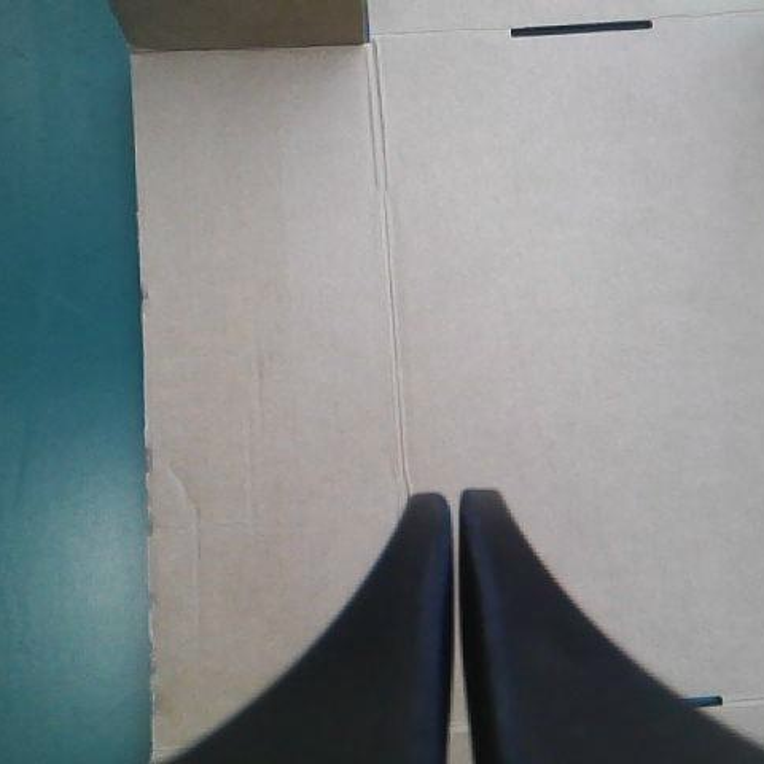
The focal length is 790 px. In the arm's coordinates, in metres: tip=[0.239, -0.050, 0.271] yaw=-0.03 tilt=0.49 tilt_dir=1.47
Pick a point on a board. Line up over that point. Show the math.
Board: at (265, 382)
Spot straight below the gripper: (437, 482)
Gap right in the picture ≈ -0.070 m
Gap up in the picture ≈ 0.042 m
Picture right, in the arm's axes = (cos(yaw), sin(yaw)) = (cos(-0.03), sin(-0.03)) = (1.000, -0.030)
Picture up, in the arm's axes = (-sin(yaw), cos(yaw)) = (0.030, 1.000)
Move = gap right · picture right + gap up · picture up = -0.070 · (1.000, -0.030) + 0.042 · (0.030, 1.000) = (-0.069, 0.044) m
Target = tip + move = (0.239, -0.050) + (-0.069, 0.044) = (0.170, -0.006) m
Length of the move = √((-0.069)² + 0.044²) = 0.082 m
Lined up already (within 0.02 m)? 0.082 ≥ 0.02, so no
